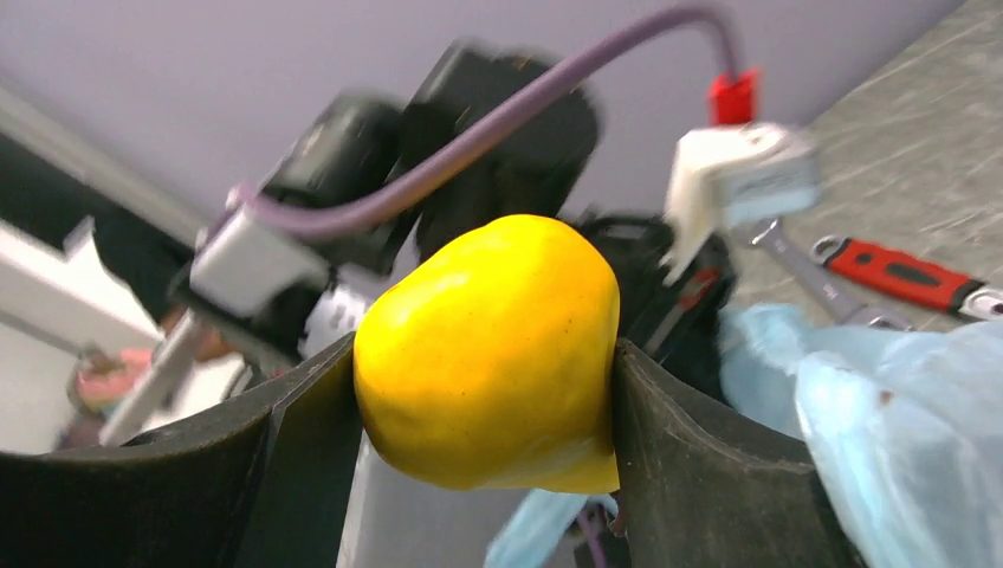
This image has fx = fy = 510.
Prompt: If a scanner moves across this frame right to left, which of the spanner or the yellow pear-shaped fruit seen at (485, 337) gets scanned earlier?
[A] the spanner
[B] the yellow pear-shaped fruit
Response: A

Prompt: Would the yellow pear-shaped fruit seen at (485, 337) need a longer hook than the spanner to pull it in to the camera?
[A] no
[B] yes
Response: A

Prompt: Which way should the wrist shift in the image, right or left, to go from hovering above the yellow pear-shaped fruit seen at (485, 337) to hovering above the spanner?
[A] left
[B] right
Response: B

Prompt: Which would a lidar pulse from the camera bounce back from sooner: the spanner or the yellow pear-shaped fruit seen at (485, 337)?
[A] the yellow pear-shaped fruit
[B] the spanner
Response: A

